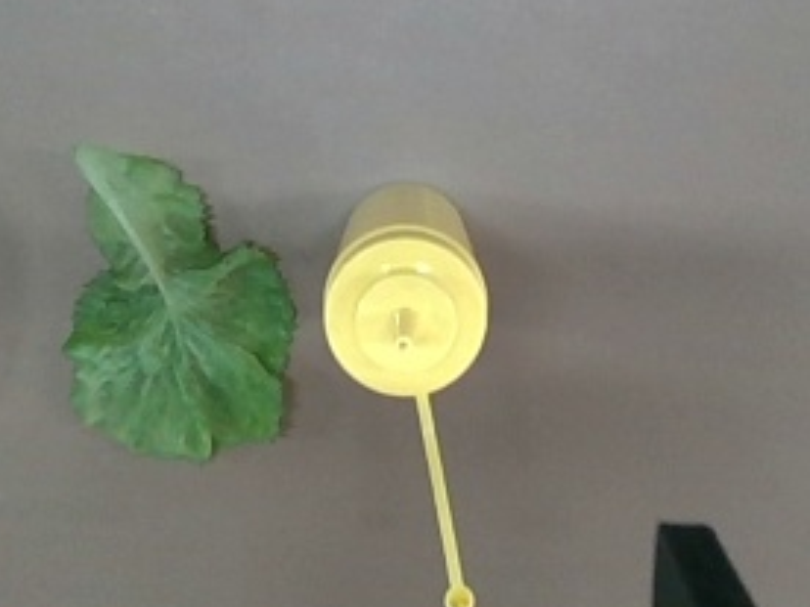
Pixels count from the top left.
the lettuce leaf depth value - 572 mm
the lettuce leaf est. width - 110 mm
the yellow squeeze bottle observed depth - 411 mm
